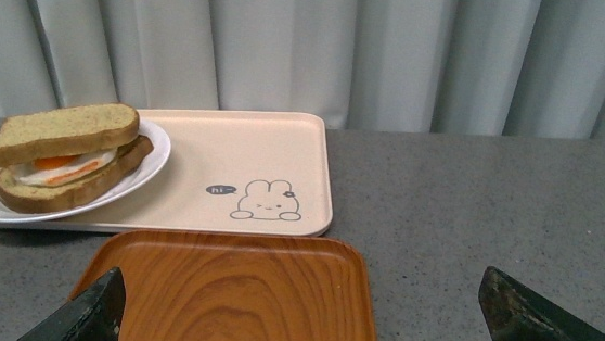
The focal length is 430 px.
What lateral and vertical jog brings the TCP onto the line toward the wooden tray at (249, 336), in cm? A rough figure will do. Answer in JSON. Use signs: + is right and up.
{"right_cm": -1, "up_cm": -18}
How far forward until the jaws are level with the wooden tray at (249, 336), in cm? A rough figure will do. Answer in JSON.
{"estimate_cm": 14}
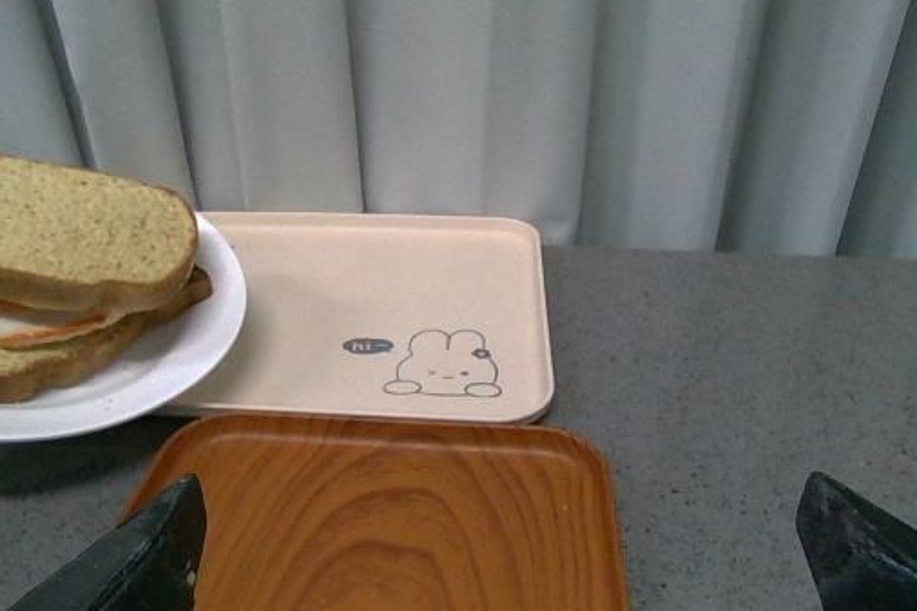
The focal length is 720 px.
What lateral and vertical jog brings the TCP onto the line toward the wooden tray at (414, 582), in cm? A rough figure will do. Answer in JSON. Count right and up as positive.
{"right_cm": -1, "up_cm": -19}
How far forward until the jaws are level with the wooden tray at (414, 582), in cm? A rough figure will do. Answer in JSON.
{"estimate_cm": 14}
